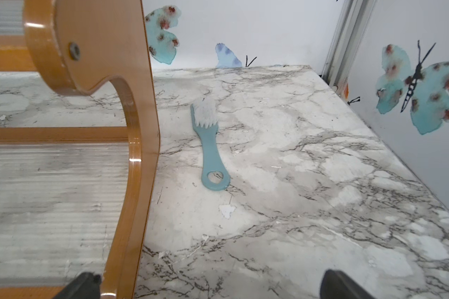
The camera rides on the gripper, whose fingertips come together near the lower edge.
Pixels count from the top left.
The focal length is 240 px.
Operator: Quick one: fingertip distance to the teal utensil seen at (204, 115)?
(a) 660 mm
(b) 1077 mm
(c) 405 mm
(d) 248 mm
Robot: d
